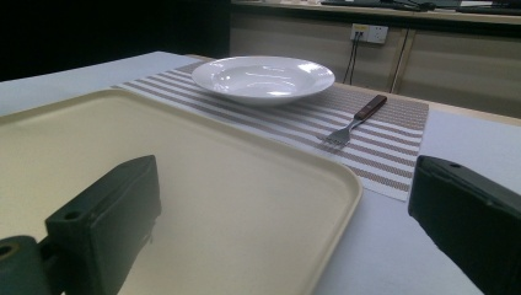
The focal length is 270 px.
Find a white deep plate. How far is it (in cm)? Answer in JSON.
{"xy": [264, 78], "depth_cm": 46.2}
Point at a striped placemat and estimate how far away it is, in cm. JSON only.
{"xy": [393, 134], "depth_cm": 31.7}
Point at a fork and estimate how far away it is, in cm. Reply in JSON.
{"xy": [354, 125], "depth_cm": 33.0}
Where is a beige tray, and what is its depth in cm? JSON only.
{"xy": [183, 178], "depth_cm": 23.3}
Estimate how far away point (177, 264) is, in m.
0.160
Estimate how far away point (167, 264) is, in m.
0.160
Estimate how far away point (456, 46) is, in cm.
124.0
